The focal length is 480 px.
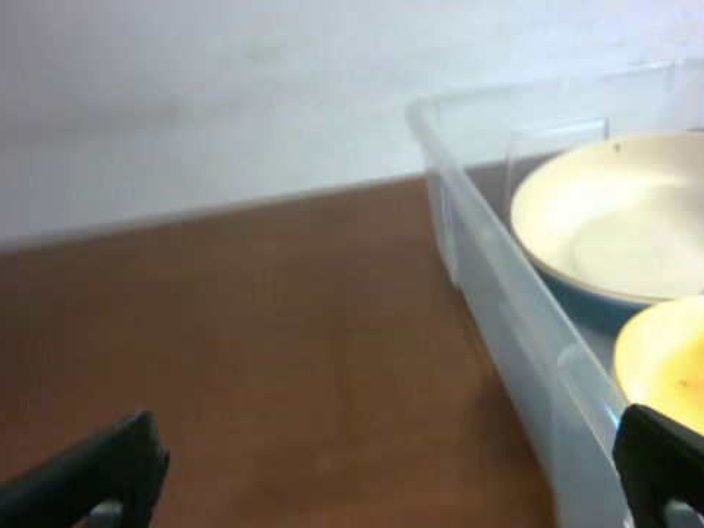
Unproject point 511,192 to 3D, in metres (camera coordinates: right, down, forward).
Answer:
(0.151, -0.067, 0.440)

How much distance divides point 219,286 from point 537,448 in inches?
12.70

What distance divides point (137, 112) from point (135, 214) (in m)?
0.13

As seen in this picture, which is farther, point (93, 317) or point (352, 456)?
point (93, 317)

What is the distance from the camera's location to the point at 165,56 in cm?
53.3

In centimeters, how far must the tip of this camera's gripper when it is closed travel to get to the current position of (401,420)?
21.5

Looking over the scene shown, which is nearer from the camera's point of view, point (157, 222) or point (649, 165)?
point (649, 165)

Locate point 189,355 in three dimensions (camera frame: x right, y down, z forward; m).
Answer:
(-0.127, 0.073, 0.389)

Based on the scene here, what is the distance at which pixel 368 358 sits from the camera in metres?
0.35

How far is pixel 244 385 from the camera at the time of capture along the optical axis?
35.0 cm

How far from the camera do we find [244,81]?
55.1cm

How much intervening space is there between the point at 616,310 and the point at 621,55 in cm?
43.1

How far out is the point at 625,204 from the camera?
39.3 cm

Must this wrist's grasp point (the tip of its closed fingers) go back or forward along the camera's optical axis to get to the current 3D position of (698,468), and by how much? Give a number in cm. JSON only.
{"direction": "back", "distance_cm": 2.8}

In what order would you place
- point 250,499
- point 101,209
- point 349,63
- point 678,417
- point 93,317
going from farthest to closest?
point 101,209
point 349,63
point 93,317
point 250,499
point 678,417

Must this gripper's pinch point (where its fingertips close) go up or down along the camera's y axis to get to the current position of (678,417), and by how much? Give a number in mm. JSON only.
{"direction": "down", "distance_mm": 48}

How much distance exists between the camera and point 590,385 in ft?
0.44

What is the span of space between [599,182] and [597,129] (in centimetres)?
5.4

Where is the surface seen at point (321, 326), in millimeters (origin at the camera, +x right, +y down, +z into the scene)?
(-23, 51, 392)

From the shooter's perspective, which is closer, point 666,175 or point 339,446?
point 339,446

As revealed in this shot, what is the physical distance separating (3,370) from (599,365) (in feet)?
1.51

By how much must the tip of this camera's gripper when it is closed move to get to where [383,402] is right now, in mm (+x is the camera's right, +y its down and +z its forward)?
(14, 57, 218)

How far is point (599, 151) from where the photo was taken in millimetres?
395

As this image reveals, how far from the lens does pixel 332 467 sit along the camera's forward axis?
0.918 ft

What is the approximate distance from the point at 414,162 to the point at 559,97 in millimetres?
234

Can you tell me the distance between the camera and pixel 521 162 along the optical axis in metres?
0.42

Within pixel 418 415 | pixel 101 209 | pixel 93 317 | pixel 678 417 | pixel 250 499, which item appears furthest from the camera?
pixel 101 209
